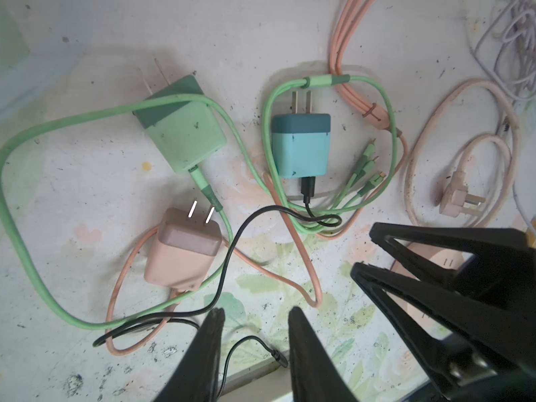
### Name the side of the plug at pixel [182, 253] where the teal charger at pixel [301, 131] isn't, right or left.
left

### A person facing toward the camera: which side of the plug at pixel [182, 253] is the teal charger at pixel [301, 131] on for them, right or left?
left

